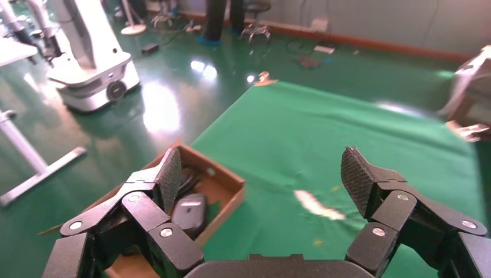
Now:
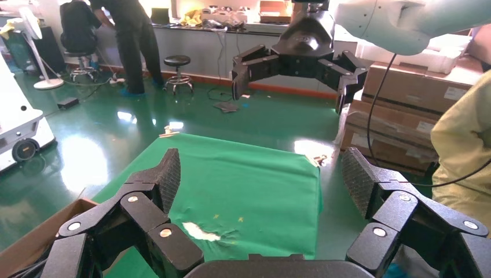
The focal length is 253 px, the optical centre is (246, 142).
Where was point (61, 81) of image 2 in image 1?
[144, 28]
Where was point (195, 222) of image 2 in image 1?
[310, 192]
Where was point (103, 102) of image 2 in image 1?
[181, 49]
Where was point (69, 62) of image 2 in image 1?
[150, 9]
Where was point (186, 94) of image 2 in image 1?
[261, 45]
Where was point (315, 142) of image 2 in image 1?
[412, 109]
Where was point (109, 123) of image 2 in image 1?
[187, 71]
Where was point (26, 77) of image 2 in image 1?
[115, 23]
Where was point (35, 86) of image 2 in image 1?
[121, 32]
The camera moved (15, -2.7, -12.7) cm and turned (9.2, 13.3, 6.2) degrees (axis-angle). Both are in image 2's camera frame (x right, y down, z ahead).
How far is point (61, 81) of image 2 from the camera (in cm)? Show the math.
Match in image 1: (144, 28)
Lens distortion: small
With the camera's turn undone = (144, 28) rotated by (-9.2, -13.3, -6.2) degrees = (65, 78)
Disparity in x = 65 - 61 = 4 px, too small to triangulate
Depth by eye ~ 327.9 cm
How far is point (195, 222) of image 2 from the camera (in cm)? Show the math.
Match in image 1: (310, 192)
Lens distortion: small
With the camera's turn undone = (310, 192) rotated by (-9.2, -13.3, -6.2) degrees = (259, 229)
Disparity in x = 259 - 195 = 64 px
Pixels from centre = 259 - 246 = 13 px
Depth = (focal length * move right - pixels from centre * move ahead) / disparity = (253 * 15 - 13 * (-12.7)) / 64 = (3795 - (-165.1)) / 64 = 3960.1 / 64 = 61.9 cm
